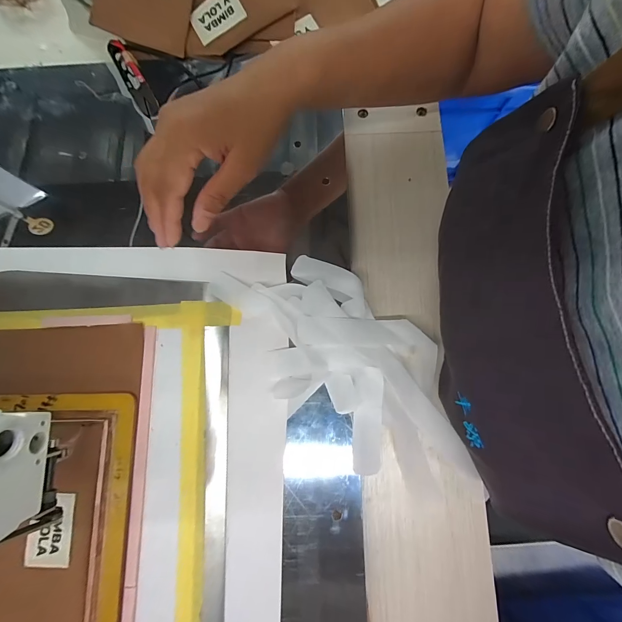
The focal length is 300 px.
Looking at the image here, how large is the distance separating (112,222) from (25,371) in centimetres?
99.1

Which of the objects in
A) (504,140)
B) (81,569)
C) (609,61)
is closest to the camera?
(609,61)

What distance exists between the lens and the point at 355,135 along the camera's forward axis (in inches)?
13.74

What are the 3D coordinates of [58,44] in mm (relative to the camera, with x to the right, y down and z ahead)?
(-329, -348, 395)

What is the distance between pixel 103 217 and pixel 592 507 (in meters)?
1.344

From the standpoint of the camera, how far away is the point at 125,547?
26.3cm

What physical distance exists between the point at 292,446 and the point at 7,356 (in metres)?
0.294

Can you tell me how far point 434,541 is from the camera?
0.272 metres

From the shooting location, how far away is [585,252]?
0.164 meters

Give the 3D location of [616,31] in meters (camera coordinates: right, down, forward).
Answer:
(0.159, -0.146, 0.158)

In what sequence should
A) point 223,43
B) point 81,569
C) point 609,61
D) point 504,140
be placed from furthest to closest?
point 223,43 > point 81,569 > point 504,140 > point 609,61

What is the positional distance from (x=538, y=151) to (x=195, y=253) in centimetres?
28.7

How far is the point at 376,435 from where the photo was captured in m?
0.280

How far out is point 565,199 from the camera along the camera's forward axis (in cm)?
17.2

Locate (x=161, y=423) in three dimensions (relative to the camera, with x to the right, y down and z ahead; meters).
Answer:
(-0.138, 0.104, 0.279)

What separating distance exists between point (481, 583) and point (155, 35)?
0.649m

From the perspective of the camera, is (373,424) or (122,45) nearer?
(373,424)

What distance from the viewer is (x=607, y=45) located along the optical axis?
16.3 cm

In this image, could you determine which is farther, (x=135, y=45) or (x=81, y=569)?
(x=135, y=45)

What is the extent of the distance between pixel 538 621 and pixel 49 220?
4.953 ft

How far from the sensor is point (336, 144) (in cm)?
37.4

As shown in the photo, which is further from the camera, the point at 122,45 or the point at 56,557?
the point at 122,45

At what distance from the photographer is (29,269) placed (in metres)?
0.317
